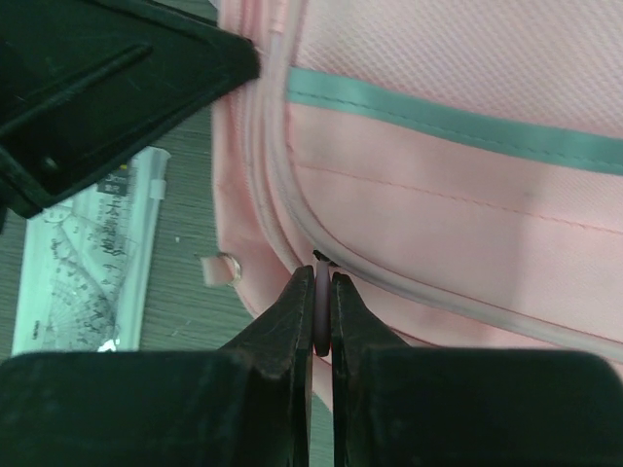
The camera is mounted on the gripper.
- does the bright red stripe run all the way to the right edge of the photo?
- the stripe is teal green, not red, and yes it does
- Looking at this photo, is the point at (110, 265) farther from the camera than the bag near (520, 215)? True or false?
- True.
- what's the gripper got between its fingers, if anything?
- it looks to be pinching a small dark pull or tab at the edge of a pink fabric item.
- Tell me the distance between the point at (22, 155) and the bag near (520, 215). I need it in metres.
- 0.16 m.
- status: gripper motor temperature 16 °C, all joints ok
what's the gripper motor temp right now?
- 16 °C
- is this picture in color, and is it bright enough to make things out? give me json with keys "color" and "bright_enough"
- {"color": true, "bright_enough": true}
